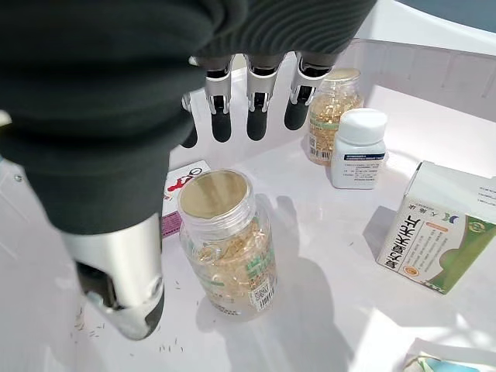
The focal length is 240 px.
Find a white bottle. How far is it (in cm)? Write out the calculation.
Position in the image: (360, 148)
Opposite edges: (354, 189), (364, 107)
Size in the image = √((364 − 354)² + (189 − 107)²) = 83 px
Real size ≈ 7.8 cm
Depth = focal length × real size ÷ size in the image = 240 × 7.8 ÷ 83 = 22.6 cm
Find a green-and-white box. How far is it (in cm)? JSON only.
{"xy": [442, 228], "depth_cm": 13.6}
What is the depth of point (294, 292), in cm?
17.3
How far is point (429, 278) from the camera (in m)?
0.16
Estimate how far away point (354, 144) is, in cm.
21.7
